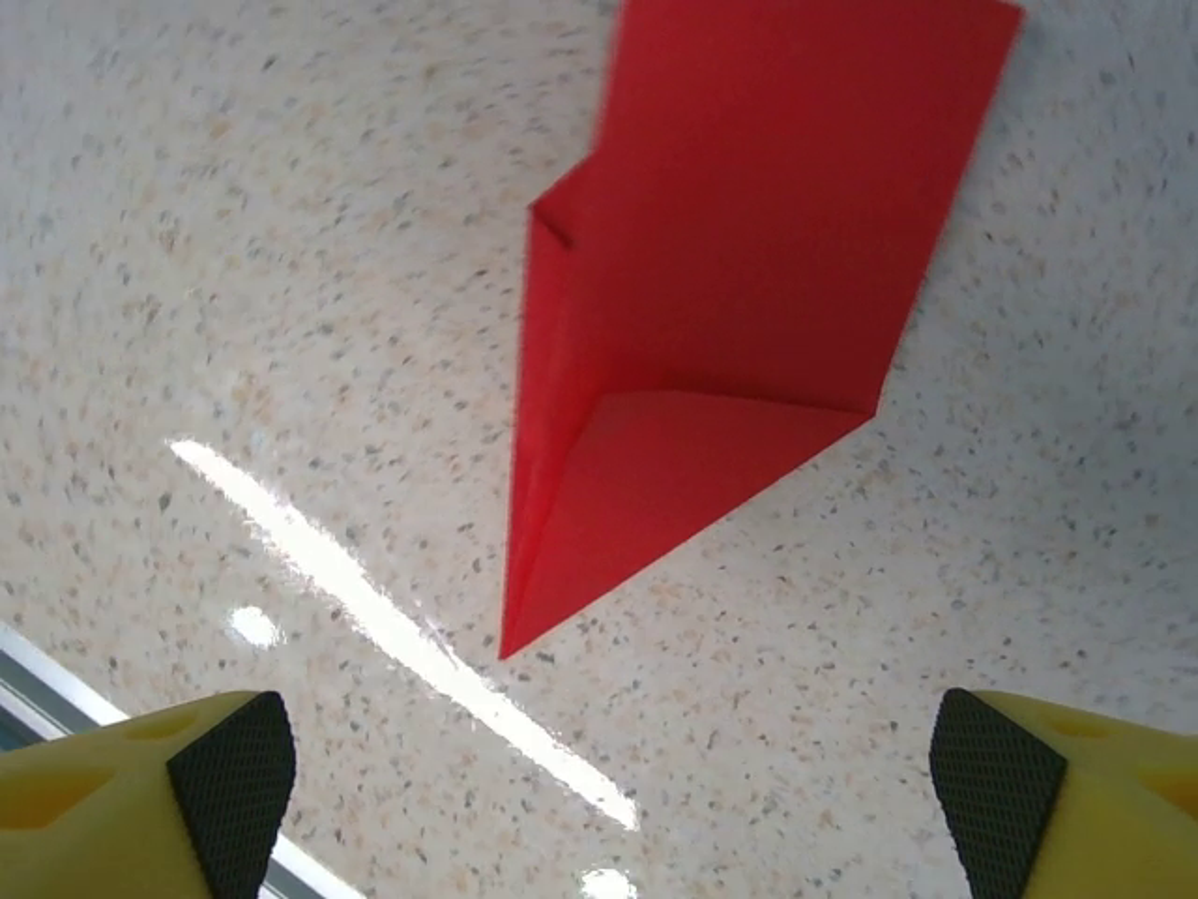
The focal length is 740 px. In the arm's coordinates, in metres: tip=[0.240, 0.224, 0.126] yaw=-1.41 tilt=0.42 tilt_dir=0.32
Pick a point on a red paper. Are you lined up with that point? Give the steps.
Red paper: pixel (730, 257)
Where the gripper would land: (638, 559)
Gap right in the picture ≈ 0.025 m
Gap up in the picture ≈ 0.080 m
Picture right, in the arm's axes = (cos(yaw), sin(yaw)) = (cos(-1.41), sin(-1.41)) = (0.160, -0.987)
Picture up, in the arm's axes = (-sin(yaw), cos(yaw)) = (0.987, 0.160)
Move = gap right × picture right + gap up × picture up = 0.025 × (0.160, -0.987) + 0.080 × (0.987, 0.160) = (0.083, -0.012) m
New position = tip + move = (0.240, 0.224) + (0.083, -0.012) = (0.323, 0.212) m
Distance to move = √(0.083² + (-0.012)²) = 0.084 m
Lined up (within 0.02 m)? 0.084 ≥ 0.02, so no
